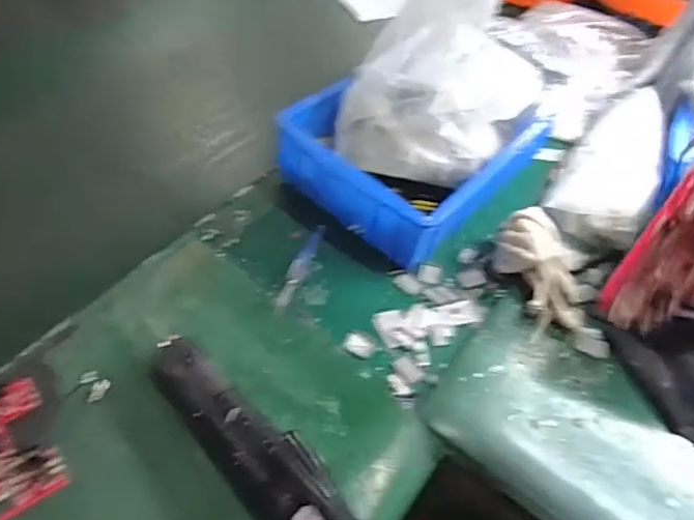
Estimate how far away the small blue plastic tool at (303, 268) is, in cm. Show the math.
Opposite edges: (326, 228), (274, 307)
Real span parallel to the image plane ≈ 9.2 cm
Apparent span = √((326 − 274)² + (307 − 228)²) = 95 px
Focal length ≈ 580 px
Distance from the camera = focal length × real span ÷ apparent span = 580 × 9.2 ÷ 95 = 56.2 cm
